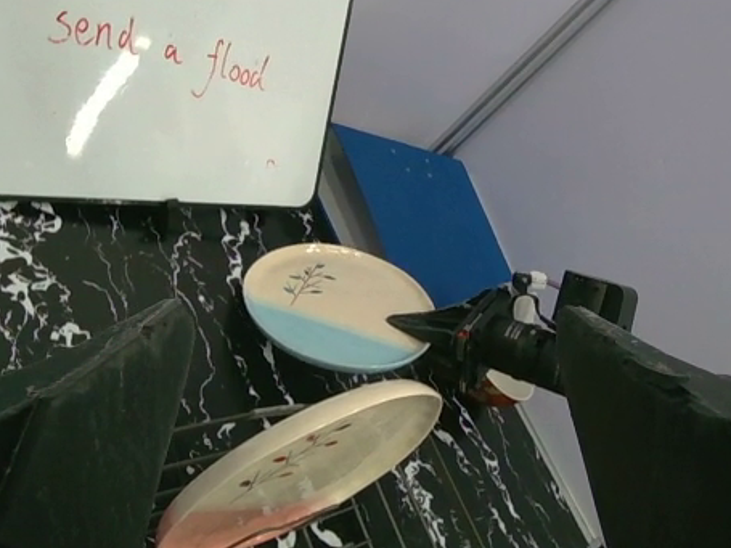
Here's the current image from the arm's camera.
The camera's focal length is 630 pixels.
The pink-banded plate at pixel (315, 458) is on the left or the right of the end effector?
left
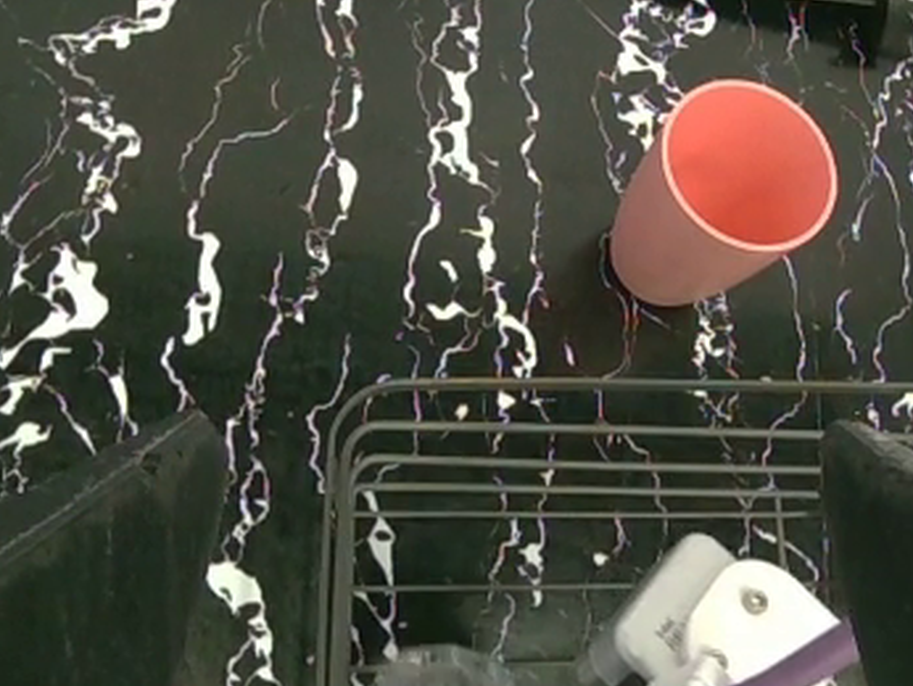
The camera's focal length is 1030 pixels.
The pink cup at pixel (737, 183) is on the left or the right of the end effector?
right
